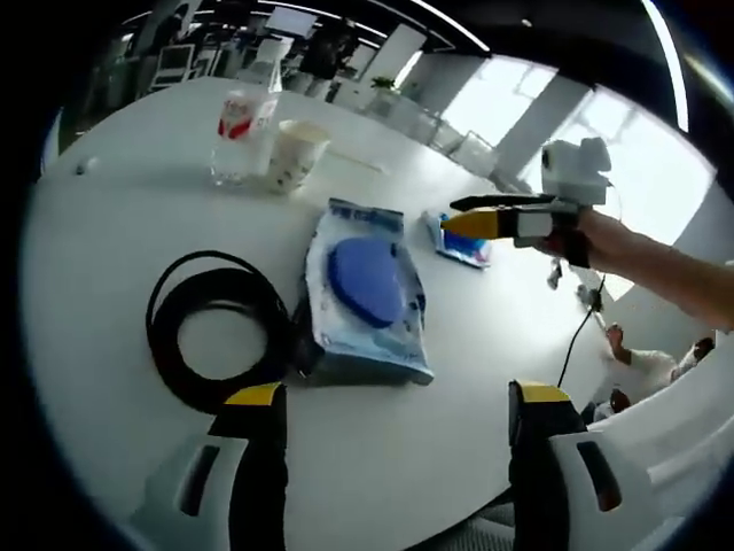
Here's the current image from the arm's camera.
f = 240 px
[request] What's farther from the viewpoint: pixel column 298, row 409 or pixel column 235, row 266?
[reply] Pixel column 235, row 266
[request] Verify: pixel column 232, row 310 has smaller depth from the camera than pixel column 319, row 265. Reply YES or NO.
[reply] YES
[request] Pick the farther one: pixel column 330, row 400 or pixel column 568, row 409.
[reply] Pixel column 330, row 400
[request] How far is pixel column 525, row 261 from where the picture was taken? Roughly is fine.
[reply] 65 cm
[request] Calculate the distance from pixel column 568, row 409 to pixel column 235, row 266. Roughly is fine.
[reply] 24 cm
